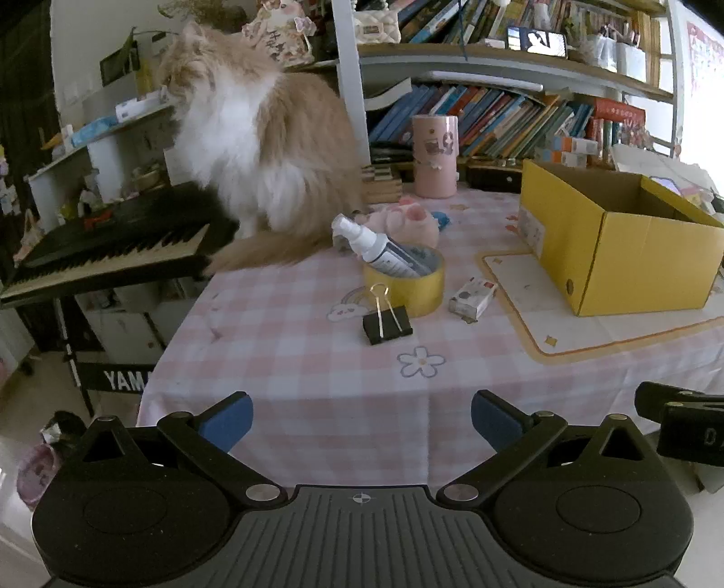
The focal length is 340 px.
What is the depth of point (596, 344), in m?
0.27
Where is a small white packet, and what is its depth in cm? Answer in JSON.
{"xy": [472, 296], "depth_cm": 32.3}
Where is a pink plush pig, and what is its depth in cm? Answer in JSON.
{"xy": [409, 221], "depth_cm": 36.7}
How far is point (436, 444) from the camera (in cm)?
29.9
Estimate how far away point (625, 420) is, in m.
0.07
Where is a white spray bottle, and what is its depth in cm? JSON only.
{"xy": [375, 246], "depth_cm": 31.7}
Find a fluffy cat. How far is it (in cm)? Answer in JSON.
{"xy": [267, 149], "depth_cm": 39.8}
